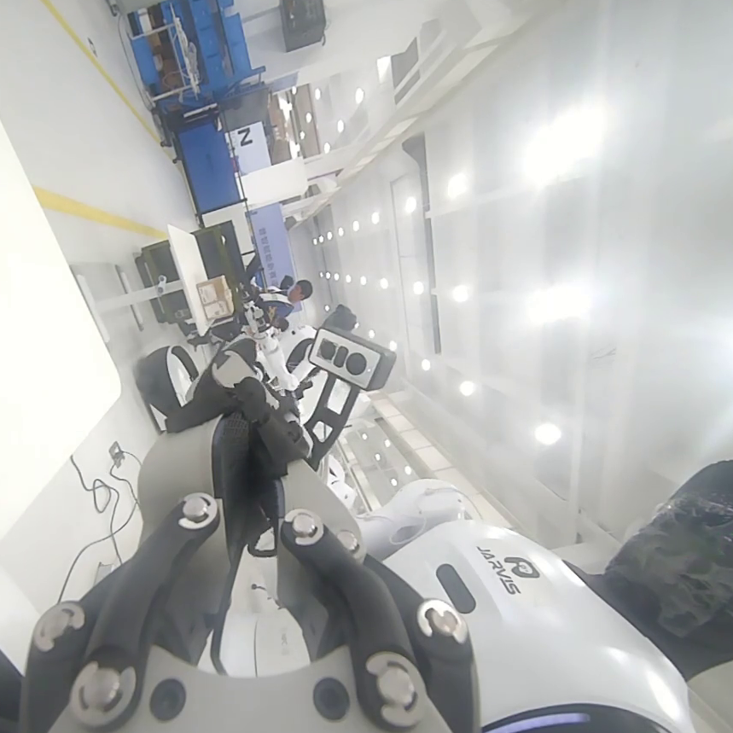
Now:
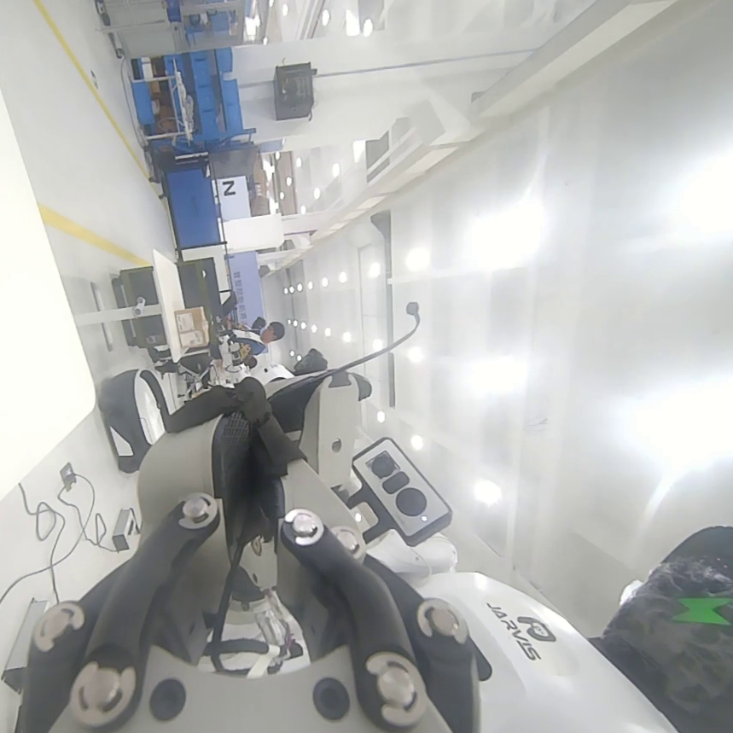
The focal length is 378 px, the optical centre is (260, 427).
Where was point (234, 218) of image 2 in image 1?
[253, 169]
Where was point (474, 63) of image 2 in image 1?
out of view
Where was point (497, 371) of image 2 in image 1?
[554, 301]
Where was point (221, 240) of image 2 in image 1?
[241, 197]
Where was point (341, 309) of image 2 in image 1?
[376, 253]
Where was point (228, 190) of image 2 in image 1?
[244, 140]
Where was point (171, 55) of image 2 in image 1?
[167, 0]
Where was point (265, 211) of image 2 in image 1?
[286, 156]
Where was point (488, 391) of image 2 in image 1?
[544, 325]
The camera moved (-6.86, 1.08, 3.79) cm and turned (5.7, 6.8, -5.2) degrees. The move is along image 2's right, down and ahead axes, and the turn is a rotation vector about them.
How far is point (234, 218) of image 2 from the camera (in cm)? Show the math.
Same point in image 1: (253, 169)
Lens distortion: small
With the camera's turn undone = (253, 169) rotated by (-5.7, -6.8, 5.2) degrees = (230, 218)
Shift in x = 230 − 234 = -4 px, too small to triangulate
Estimated depth ≈ 601.4 cm
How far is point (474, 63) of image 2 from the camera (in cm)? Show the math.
Same point in image 1: out of view, so can't triangulate
Estimated depth ≈ 415.7 cm
